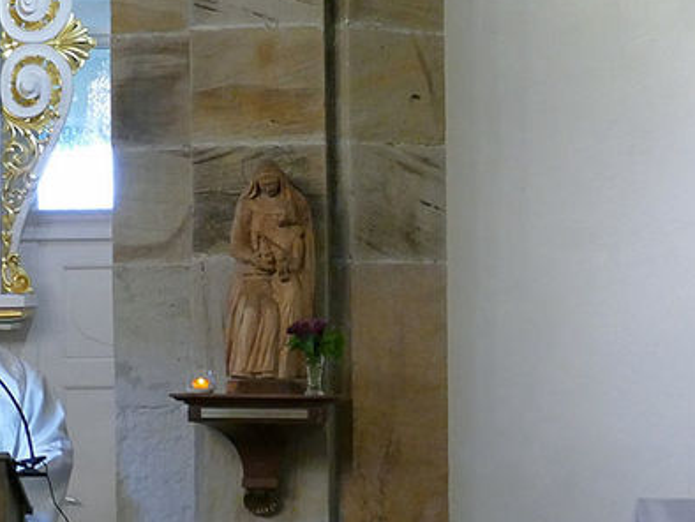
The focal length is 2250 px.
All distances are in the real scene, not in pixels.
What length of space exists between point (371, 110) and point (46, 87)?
2168mm

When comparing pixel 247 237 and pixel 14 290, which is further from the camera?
pixel 14 290

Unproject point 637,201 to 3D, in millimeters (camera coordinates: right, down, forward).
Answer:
(1151, -235, 8944)

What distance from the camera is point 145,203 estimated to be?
803 cm

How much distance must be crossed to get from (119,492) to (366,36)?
186 centimetres

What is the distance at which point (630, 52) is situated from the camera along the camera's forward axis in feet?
29.4

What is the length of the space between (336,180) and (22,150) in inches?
86.4

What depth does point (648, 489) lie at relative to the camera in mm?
8863

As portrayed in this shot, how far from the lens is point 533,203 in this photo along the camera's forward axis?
8871 mm

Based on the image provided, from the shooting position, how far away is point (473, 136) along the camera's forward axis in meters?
8.78

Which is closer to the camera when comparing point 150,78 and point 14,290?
point 150,78

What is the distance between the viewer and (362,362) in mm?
7851

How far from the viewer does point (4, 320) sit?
9.57m

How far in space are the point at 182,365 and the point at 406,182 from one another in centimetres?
103

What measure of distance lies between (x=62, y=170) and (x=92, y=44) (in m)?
1.08

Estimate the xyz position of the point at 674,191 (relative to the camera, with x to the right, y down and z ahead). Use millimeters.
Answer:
(1298, -277, 8947)

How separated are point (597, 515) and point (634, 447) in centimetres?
31

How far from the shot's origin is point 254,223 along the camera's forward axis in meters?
7.56

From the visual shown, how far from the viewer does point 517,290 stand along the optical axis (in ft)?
29.0

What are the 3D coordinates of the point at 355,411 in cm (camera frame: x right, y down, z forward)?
(3, 53, 784)
